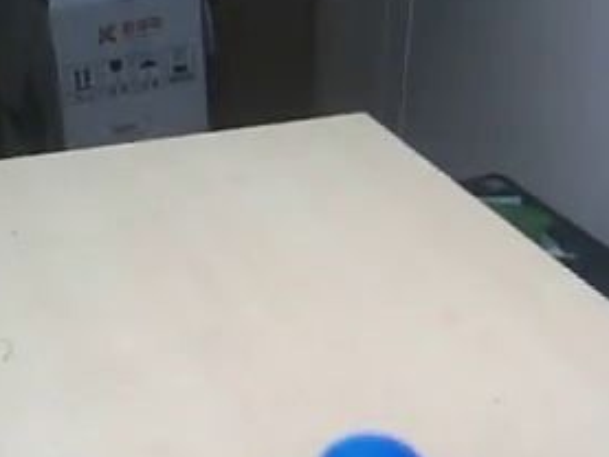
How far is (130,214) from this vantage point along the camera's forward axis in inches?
26.27

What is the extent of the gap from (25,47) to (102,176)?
842mm

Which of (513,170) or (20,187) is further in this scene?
(513,170)

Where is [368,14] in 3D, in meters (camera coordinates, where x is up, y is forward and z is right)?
(0.307, 1.559, 0.092)

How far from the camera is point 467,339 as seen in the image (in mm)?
558

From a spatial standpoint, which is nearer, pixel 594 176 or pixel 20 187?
pixel 20 187

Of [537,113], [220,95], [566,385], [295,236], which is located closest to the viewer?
[566,385]

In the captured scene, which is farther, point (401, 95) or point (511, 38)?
point (401, 95)

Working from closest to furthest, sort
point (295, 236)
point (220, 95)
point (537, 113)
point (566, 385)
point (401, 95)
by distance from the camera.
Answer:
point (566, 385), point (295, 236), point (537, 113), point (401, 95), point (220, 95)

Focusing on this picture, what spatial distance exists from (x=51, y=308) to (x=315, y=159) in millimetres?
245

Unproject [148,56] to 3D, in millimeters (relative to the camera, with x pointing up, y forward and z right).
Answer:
(225, 1440, -202)

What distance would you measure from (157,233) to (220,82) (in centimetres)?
100.8

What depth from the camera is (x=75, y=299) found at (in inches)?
22.80

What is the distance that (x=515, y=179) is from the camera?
1.273 metres

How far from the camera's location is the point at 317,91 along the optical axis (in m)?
1.764

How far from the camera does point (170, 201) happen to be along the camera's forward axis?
0.687m

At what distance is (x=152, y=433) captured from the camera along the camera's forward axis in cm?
48.2

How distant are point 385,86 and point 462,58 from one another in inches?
8.70

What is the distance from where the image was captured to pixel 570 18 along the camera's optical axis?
1.119 metres

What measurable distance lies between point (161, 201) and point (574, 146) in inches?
23.74

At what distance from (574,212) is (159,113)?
59.7 centimetres

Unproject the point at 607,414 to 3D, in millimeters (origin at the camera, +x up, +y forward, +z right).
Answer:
(-88, 505, 144)

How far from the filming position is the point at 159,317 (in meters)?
0.567
